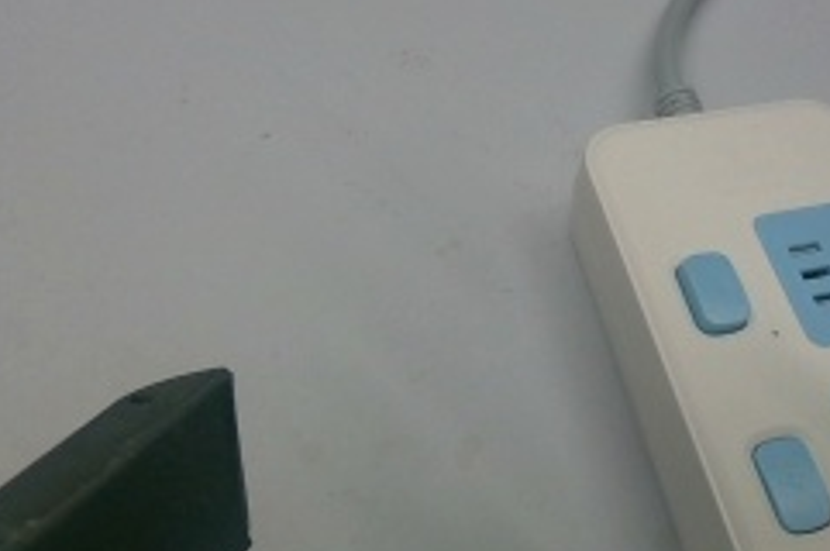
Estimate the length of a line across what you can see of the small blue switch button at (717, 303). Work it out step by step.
Physical size ≈ 1.7 cm
Edge pixels: (699, 257), (729, 331)
Size in pixels = √((729 - 699)² + (331 - 257)²) = 80 px
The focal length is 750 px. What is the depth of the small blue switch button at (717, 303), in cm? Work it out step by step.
Distance from the camera = focal length × physical size / size in pixels = 750 × 1.7 / 80 = 15.9 cm
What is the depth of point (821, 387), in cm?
14.9
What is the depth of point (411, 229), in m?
0.194
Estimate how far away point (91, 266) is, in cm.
18.1
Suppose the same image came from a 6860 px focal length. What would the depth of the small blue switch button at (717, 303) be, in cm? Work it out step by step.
Distance from the camera = focal length × physical size / size in pixels = 6860 × 1.7 / 80 = 145.8 cm
